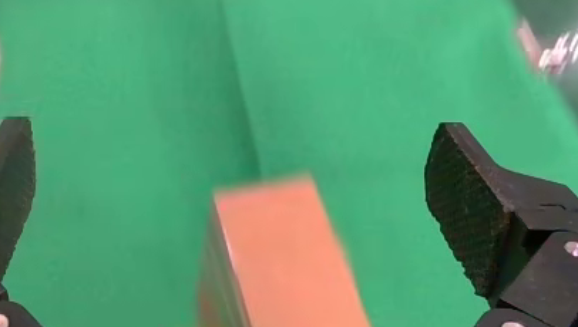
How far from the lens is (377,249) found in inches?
21.34

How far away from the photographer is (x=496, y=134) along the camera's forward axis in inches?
24.66

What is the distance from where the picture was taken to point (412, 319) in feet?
1.685

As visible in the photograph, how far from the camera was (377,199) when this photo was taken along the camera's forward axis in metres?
0.566

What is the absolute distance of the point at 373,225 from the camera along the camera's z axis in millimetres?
553

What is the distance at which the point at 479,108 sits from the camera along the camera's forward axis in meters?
0.644

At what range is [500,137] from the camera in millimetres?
627
